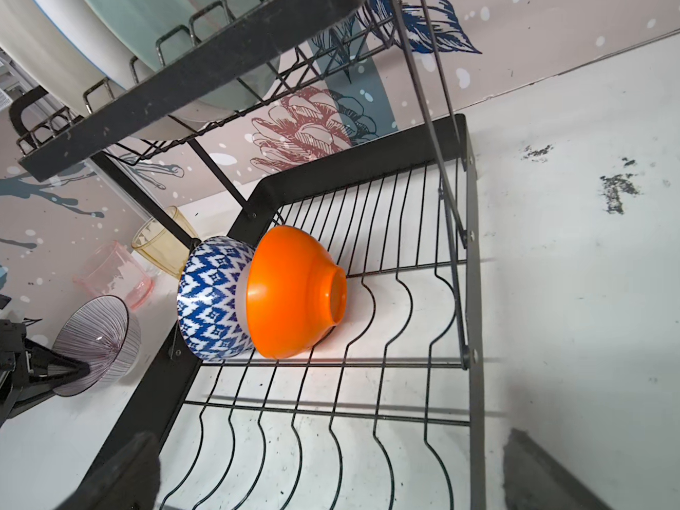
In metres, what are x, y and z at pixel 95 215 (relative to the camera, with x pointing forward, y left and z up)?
(0.755, 0.546, 0.082)

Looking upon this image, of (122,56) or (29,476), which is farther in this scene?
(29,476)

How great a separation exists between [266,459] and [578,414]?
0.743 feet

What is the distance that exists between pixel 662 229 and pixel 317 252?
0.857 ft

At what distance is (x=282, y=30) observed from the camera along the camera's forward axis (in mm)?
137

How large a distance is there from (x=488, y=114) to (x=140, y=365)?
0.563 meters

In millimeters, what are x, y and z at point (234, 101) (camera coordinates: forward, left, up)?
(231, 71, 97)

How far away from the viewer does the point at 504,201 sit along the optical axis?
1.144 feet

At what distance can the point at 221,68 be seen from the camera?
15.4 centimetres

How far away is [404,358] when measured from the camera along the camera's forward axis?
0.283 metres

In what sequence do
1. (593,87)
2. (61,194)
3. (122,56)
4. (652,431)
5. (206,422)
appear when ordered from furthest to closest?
(61,194)
(593,87)
(206,422)
(652,431)
(122,56)

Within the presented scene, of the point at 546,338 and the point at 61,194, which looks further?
the point at 61,194

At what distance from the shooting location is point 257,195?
0.476 m

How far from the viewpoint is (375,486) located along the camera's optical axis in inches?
9.21

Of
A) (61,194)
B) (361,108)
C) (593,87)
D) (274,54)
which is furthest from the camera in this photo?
(61,194)

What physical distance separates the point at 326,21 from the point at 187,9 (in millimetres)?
95

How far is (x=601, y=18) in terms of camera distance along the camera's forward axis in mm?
425

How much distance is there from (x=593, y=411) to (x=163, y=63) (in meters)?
0.300

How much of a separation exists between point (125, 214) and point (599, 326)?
0.909 metres

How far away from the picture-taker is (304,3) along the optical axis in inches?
5.08

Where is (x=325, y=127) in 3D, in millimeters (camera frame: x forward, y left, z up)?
(611, 26, 212)

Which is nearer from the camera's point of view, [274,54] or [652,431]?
[274,54]

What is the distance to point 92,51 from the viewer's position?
167mm
